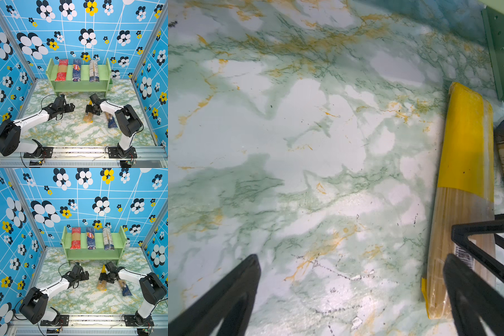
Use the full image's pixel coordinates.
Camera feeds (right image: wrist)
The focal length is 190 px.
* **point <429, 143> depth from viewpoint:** 236 mm
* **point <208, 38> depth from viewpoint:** 166 mm
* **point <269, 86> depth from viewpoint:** 178 mm
